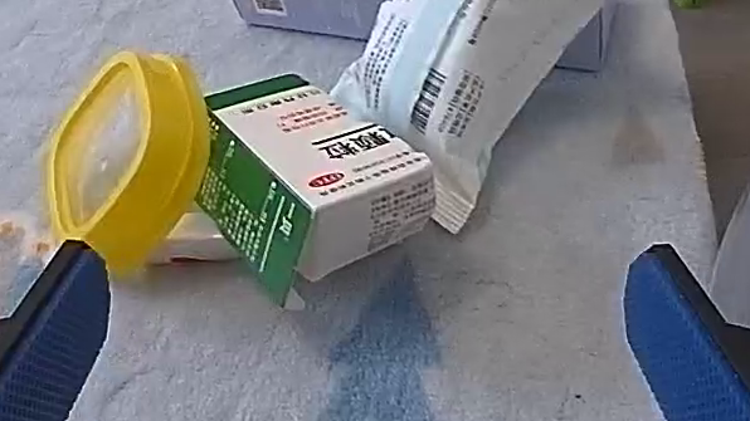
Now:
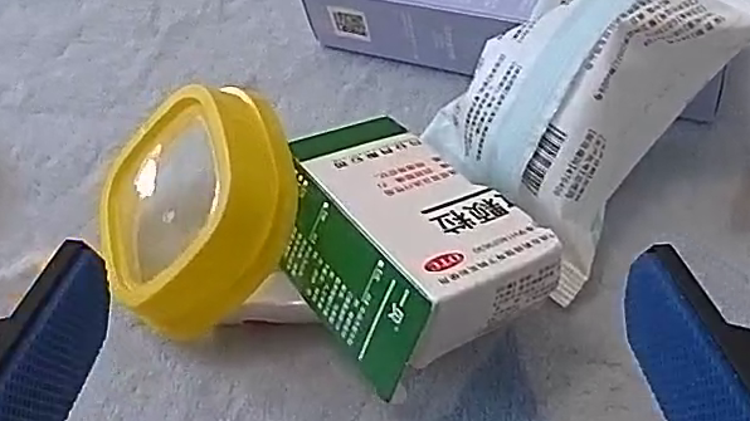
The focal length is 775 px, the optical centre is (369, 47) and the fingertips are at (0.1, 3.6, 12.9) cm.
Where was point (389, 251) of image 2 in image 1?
[280, 173]
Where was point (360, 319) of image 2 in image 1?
[259, 237]
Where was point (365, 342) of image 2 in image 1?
[263, 256]
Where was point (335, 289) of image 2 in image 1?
[240, 214]
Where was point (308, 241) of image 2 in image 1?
[219, 177]
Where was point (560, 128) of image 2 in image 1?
[440, 72]
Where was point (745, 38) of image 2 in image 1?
out of view
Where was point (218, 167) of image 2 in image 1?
[141, 119]
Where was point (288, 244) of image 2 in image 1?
[202, 181]
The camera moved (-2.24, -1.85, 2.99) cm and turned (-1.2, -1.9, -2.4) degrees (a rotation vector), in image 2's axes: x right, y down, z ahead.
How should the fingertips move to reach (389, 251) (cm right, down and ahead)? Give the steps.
Match in image 1: (280, 173)
Lens distortion: small
With the camera's turn undone = (280, 173) rotated by (1.2, 1.9, 2.4) degrees = (301, 153)
Parallax in y = 153 - 251 = -98 px
Pixels from centre = 153 - 47 = 106 px
Depth = (focal length * move down - pixels from centre * move ahead) / parallax = (775 * (-1.85) - 106 * 2.99) / (-98) = (-1433.75 - 316.94) / (-98) = -1750.69 / (-98) = 17.9 cm
Right of the camera = (x - centre x) * depth / focal length = (389 - 369) * 17.9 / 775 = 0.5 cm
Down from the camera = (y - centre y) * depth / focal length = (251 - 47) * 17.9 / 775 = 4.7 cm
Offset = (right, down, depth) - fingertips = (0.5, 4.7, 17.9) - (0.1, 3.6, 12.9) = (0.4, 1.1, 5.0) cm
Between the fingers? no
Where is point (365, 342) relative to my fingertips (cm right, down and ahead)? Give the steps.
Match in image 1: (263, 256)
Lens distortion: too large to triangulate
Depth by eye: about 17.0 cm
Right of the camera: about -0.1 cm
Down from the camera: about 6.8 cm
Offset = (right, down, depth) - fingertips = (-0.1, 6.8, 17.0) - (0.1, 3.6, 12.9) = (-0.2, 3.2, 4.1) cm
Between the fingers? no
